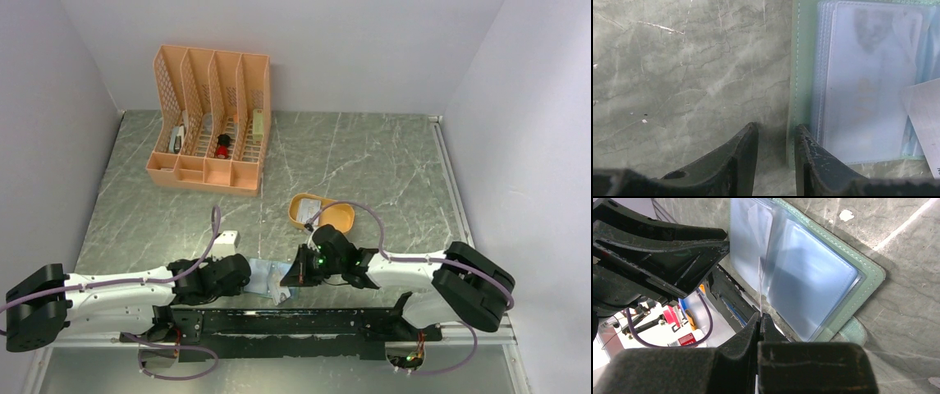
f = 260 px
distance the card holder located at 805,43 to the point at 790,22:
1.4 cm
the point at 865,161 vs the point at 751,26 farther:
The point at 865,161
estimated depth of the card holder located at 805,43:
14.4 cm
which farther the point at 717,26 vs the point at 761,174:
The point at 761,174
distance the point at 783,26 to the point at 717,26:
3.5 cm
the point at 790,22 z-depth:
14.0 cm
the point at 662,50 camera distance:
13.7 cm
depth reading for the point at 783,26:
14.0 cm
